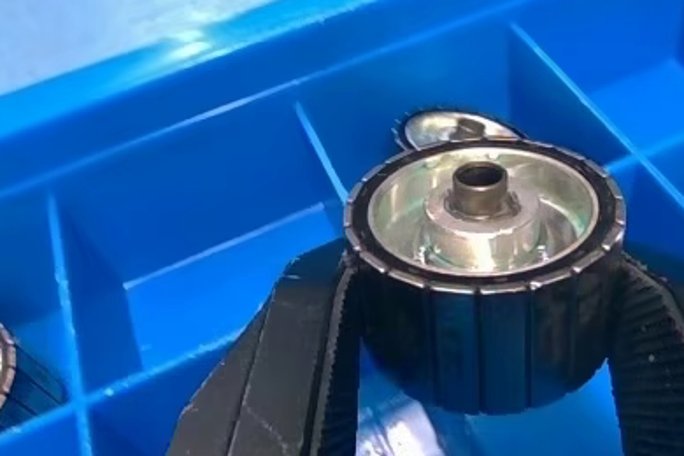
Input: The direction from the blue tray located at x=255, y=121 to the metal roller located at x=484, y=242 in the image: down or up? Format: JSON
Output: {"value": "down"}
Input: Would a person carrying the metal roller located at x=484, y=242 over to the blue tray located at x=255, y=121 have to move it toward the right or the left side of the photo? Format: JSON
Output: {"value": "left"}
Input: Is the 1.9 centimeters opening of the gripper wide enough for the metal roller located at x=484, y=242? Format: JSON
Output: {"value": false}
